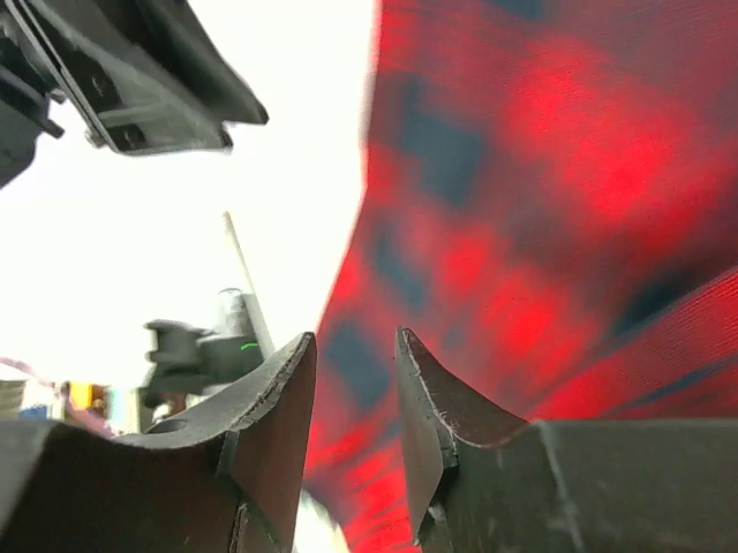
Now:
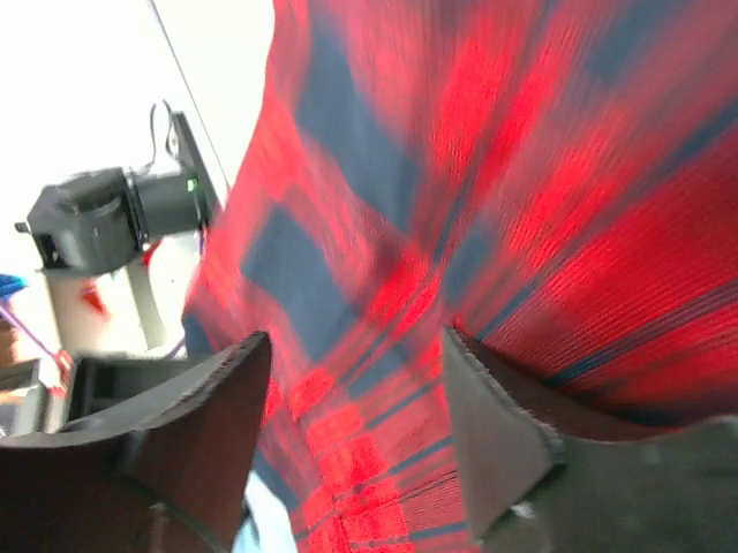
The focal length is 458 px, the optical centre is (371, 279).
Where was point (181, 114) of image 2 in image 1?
[245, 293]
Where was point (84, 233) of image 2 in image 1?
[170, 370]
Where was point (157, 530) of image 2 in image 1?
on the gripper
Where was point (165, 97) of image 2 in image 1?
[232, 281]
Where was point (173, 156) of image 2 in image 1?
[232, 322]
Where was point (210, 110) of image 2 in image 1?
[272, 289]
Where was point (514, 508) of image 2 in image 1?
on the gripper
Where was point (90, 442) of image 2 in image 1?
on the gripper
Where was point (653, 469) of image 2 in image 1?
on the gripper
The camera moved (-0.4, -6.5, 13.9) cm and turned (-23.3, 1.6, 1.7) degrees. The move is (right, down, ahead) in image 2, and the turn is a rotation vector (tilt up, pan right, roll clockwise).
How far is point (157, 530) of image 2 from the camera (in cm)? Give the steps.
Same point in image 1: it moves with the camera, so can't triangulate
Depth ≈ 7.3 cm
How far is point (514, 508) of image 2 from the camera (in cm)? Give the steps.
Same point in image 1: it moves with the camera, so can't triangulate
Depth ≈ 7.6 cm
